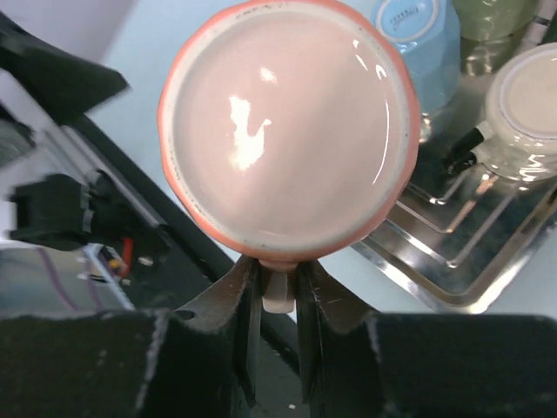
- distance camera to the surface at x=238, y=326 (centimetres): 6.3
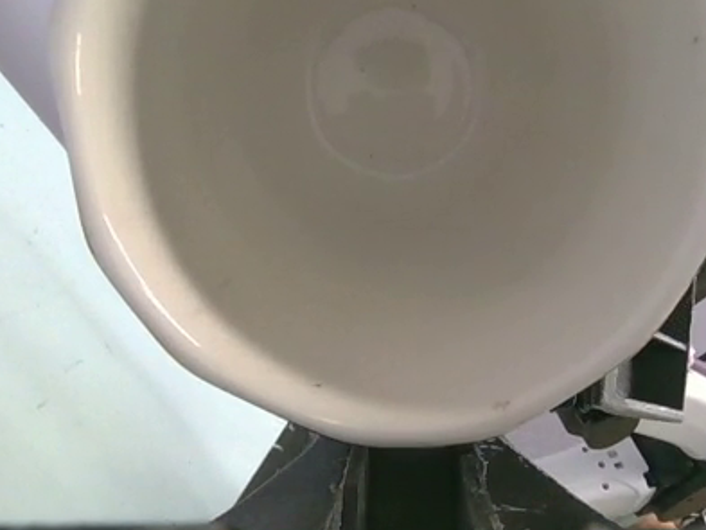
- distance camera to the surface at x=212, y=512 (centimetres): 58.8
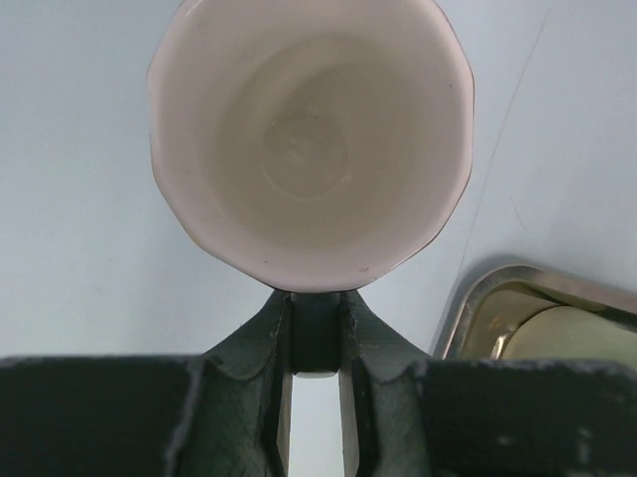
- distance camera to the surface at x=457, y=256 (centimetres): 24.8
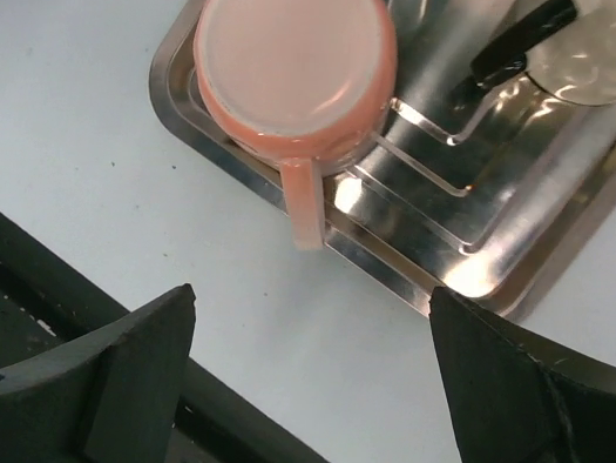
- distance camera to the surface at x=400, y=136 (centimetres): 26.3
